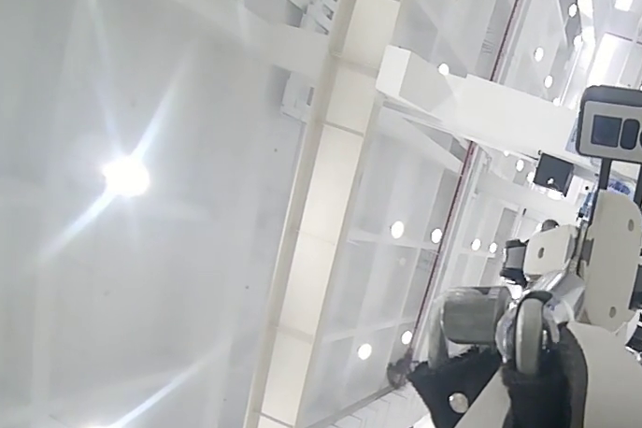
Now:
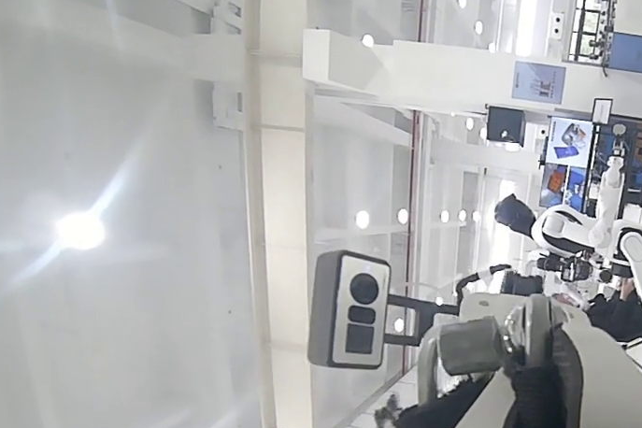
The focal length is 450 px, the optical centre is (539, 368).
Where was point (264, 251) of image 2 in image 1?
[297, 238]
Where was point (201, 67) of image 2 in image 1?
[282, 56]
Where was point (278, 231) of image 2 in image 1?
[315, 222]
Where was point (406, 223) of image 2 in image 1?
[437, 243]
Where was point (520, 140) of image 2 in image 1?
[563, 190]
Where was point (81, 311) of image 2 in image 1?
[104, 252]
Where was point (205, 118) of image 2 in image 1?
[274, 102]
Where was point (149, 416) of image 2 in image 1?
[140, 369]
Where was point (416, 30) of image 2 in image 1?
[490, 70]
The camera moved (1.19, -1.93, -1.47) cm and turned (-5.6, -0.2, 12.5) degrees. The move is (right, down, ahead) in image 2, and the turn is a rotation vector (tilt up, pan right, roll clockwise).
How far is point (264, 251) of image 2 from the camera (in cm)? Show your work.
Match in image 1: (297, 238)
Lens distortion: too large to triangulate
Estimated depth: about 374.9 cm
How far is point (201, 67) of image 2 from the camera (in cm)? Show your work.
Match in image 1: (282, 56)
Lens distortion: too large to triangulate
Estimated depth: about 309.3 cm
